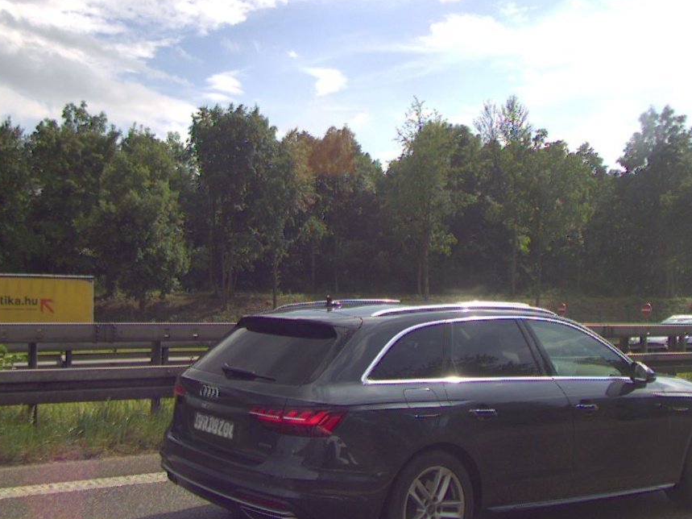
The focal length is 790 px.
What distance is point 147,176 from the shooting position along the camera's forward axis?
5333 centimetres

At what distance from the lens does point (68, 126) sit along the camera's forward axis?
192 ft

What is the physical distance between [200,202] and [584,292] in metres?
35.4

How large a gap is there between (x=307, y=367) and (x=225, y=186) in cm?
5839

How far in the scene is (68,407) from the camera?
7749 millimetres

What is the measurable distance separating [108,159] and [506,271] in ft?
131

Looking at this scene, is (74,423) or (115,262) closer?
(74,423)

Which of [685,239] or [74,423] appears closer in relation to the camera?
[74,423]

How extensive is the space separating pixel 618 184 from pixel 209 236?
41.6 m

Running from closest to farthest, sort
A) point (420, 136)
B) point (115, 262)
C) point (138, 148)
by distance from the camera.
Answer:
point (115, 262), point (138, 148), point (420, 136)

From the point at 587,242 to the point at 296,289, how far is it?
102 ft

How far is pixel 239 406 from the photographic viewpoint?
13.5ft

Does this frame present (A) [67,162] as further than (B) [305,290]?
No

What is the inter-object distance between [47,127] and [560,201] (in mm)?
40466

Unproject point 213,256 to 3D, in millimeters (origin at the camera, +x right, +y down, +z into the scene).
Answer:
(-11046, -245, 65067)

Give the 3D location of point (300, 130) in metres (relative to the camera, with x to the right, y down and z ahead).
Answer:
(-4.74, -12.07, 78.50)

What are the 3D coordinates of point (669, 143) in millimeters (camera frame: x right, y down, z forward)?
(30271, -10541, 81631)

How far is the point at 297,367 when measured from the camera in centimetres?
418

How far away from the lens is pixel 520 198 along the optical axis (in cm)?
6870

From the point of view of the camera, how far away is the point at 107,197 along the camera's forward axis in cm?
4945

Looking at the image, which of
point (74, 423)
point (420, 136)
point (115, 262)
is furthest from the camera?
point (420, 136)

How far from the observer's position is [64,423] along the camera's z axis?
6968 millimetres

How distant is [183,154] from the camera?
65704 millimetres
